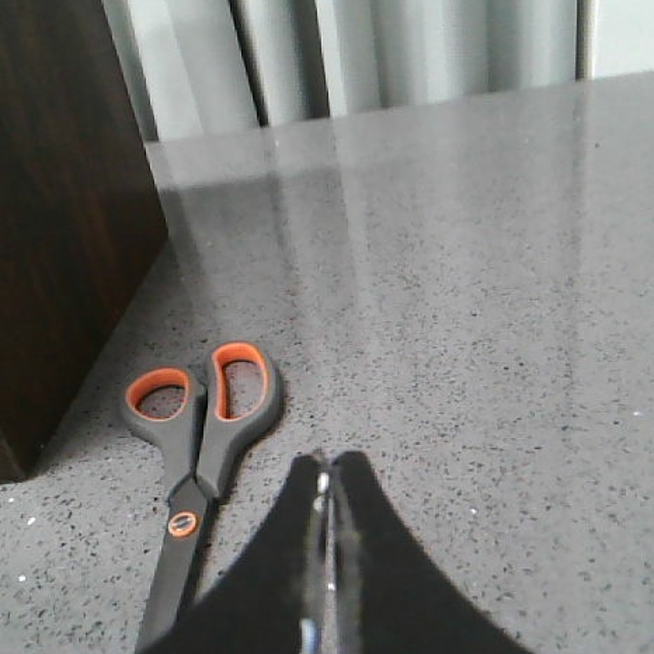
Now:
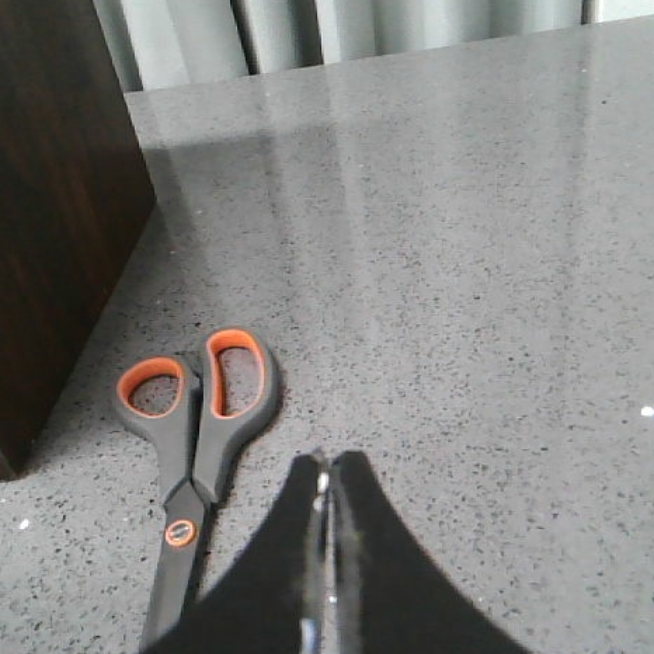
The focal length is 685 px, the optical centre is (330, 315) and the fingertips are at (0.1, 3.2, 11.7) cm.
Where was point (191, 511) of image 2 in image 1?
[194, 504]
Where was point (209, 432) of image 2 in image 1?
[213, 435]
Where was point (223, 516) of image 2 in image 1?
[224, 511]
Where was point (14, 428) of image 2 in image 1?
[26, 428]
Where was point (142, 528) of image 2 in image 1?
[146, 523]
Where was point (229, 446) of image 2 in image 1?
[232, 447]
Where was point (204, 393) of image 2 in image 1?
[208, 400]
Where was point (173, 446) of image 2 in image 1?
[177, 447]
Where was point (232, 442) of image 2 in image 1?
[235, 443]
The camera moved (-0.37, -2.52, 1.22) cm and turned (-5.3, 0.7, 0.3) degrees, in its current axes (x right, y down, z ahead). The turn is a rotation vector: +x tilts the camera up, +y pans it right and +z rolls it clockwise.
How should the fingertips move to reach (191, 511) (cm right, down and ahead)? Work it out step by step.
Same point in image 1: (194, 504)
Lens distortion: small
Without the rotation = (194, 504) rotated by (5.3, -0.7, -0.3) degrees = (189, 438)
Disparity in y = 438 - 511 = -73 px
Pixels from centre = 438 - 315 = 123 px
Depth = (focal length * move down - pixels from centre * move ahead) / disparity = (685 * (-2.52) - 123 * 1.22) / (-73) = (-1726.2 - 150.06) / (-73) = -1876.26 / (-73) = 25.7 cm
Right of the camera = (x - centre x) * depth / focal length = (191 - 330) * 25.7 / 685 = -5.2 cm
Down from the camera = (y - centre y) * depth / focal length = (511 - 315) * 25.7 / 685 = 7.4 cm
From the fingertips = (right, down, depth) - fingertips = (-5.2, 7.4, 25.7) - (0.1, 3.2, 11.7) = (-5.3, 4.2, 14.0) cm
Between the fingers? no
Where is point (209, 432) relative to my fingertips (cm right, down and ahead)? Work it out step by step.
Same point in image 1: (213, 435)
Lens distortion: small
Without the rotation = (213, 435) rotated by (5.3, -0.7, -0.3) degrees = (206, 371)
Disparity in y = 371 - 432 = -61 px
Pixels from centre = 371 - 315 = 56 px
Depth = (focal length * move down - pixels from centre * move ahead) / disparity = (685 * (-2.52) - 56 * 1.22) / (-61) = (-1726.2 - 68.32) / (-61) = -1794.52 / (-61) = 29.4 cm
Right of the camera = (x - centre x) * depth / focal length = (209 - 330) * 29.4 / 685 = -5.2 cm
Down from the camera = (y - centre y) * depth / focal length = (432 - 315) * 29.4 / 685 = 5.0 cm
From the fingertips = (right, down, depth) - fingertips = (-5.2, 5.0, 29.4) - (0.1, 3.2, 11.7) = (-5.3, 1.8, 17.7) cm
Between the fingers? no
